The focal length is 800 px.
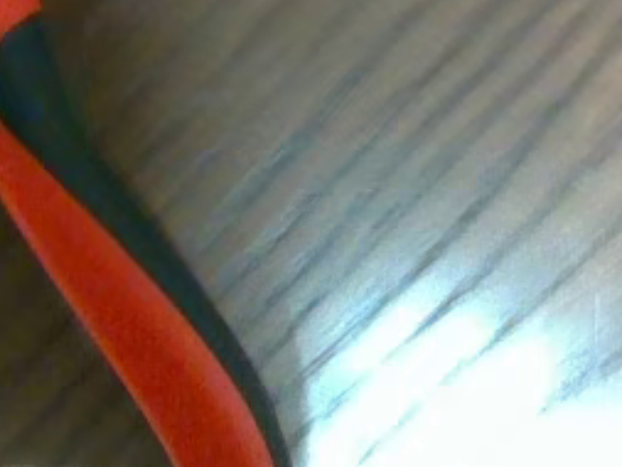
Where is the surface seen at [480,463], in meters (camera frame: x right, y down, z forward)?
(0.023, 0.031, 0.109)

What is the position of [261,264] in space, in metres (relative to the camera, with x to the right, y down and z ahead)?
(-0.006, 0.004, 0.094)

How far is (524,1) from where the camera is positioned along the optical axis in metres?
0.092

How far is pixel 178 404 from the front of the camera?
0.087 metres

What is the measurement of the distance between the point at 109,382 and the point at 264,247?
2.5 cm

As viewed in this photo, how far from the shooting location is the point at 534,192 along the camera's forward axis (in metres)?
0.099

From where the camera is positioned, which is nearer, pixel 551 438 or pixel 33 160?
pixel 33 160

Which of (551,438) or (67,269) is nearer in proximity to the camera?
(67,269)

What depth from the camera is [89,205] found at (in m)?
0.082

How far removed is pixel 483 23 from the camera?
9.1 cm

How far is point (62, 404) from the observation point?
0.308 ft

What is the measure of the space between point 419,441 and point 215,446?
0.100ft

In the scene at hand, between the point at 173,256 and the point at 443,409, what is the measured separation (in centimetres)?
4.2

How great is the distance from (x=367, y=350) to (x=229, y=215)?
0.025m

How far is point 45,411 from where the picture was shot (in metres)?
0.094

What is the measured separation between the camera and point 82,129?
0.278 feet

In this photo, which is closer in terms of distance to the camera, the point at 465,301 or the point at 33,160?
the point at 33,160

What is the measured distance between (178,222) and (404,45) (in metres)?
0.032

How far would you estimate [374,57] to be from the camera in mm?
90

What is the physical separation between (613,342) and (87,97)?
7.3cm

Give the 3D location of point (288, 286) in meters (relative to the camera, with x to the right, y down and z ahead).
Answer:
(-0.003, 0.006, 0.096)
